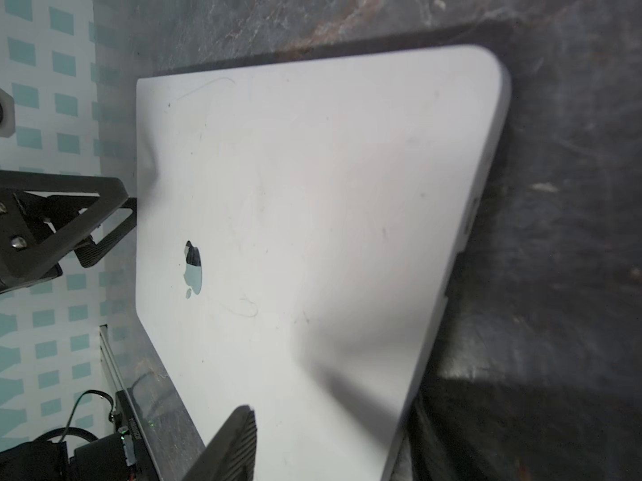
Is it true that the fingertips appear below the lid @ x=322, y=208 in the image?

Yes.

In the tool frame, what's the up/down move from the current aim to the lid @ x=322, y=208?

0.056 metres up.

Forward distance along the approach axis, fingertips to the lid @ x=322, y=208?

0.037 metres.

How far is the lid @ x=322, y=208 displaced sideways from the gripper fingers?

0.002 metres to the left.

